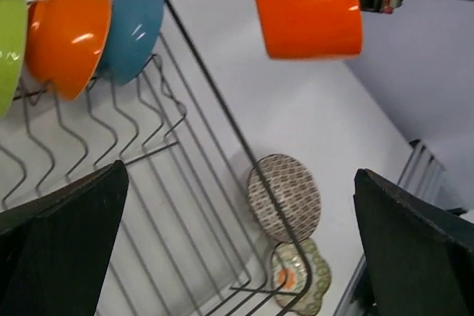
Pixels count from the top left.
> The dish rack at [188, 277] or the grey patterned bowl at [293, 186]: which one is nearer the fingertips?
The dish rack
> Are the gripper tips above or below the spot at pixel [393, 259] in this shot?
Above
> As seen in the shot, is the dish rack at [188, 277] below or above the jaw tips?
Below
